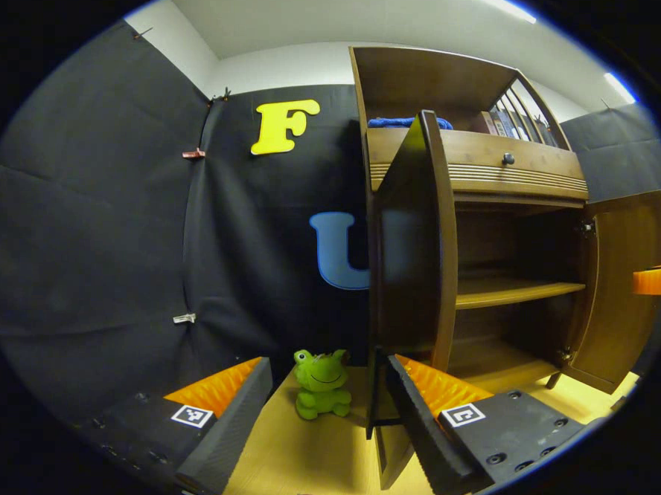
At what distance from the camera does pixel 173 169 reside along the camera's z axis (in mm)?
702

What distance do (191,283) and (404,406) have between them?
0.903 meters

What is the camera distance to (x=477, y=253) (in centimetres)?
68.4

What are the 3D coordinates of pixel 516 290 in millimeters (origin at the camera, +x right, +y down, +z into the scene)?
(421, 109, 411)

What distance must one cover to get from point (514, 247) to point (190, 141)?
1.348m

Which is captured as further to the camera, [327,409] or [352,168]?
[352,168]

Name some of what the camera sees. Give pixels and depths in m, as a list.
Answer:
- green frog toy (321, 384): 0.493 m

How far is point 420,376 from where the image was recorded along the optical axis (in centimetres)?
10.5

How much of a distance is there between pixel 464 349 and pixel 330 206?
75.6cm

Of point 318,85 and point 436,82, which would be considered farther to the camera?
point 318,85

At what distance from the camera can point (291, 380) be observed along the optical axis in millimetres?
699

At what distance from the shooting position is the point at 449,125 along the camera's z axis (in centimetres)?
43.2

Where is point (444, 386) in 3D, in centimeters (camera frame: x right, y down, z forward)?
(5.7, 7.8, 8.9)

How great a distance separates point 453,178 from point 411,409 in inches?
16.65

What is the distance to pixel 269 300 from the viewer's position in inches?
34.30

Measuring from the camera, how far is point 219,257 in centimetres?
85.8

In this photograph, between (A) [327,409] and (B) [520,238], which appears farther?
(B) [520,238]

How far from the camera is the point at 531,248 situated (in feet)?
1.942
